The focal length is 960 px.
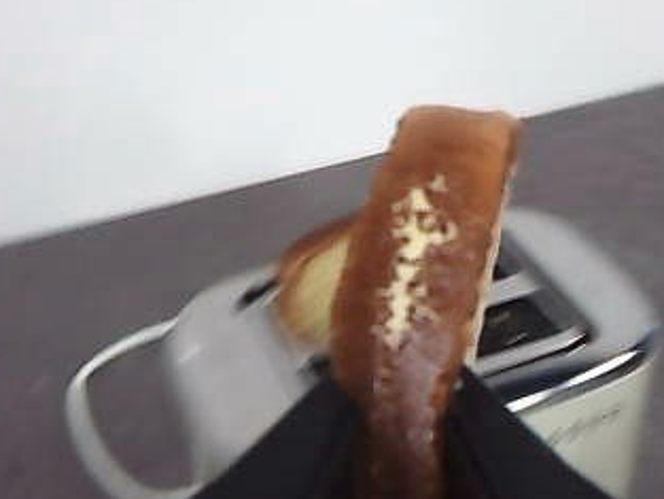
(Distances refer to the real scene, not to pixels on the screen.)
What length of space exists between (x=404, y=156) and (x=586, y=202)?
0.829 metres

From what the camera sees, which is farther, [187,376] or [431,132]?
[187,376]

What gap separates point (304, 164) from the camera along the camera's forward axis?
3.246 feet

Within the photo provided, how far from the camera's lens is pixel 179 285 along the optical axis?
83.6cm

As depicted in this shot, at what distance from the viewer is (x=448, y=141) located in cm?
11.6

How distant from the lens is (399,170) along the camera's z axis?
4.56 inches

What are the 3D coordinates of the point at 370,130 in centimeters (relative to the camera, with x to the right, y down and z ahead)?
(4.0, -12.4, 99.7)

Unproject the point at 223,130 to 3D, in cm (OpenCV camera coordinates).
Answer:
(-10.4, -11.5, 93.0)

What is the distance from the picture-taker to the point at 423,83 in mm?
991

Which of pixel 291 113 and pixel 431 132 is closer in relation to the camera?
pixel 431 132

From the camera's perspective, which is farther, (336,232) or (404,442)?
(336,232)

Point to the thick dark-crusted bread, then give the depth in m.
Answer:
(414,319), 0.110 m

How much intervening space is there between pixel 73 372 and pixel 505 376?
39.8 centimetres

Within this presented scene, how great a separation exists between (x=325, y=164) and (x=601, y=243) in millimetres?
297

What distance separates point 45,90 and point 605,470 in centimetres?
56.5

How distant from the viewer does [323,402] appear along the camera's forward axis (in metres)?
0.114

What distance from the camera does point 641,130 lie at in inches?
40.17

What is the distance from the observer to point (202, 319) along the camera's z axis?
525 mm
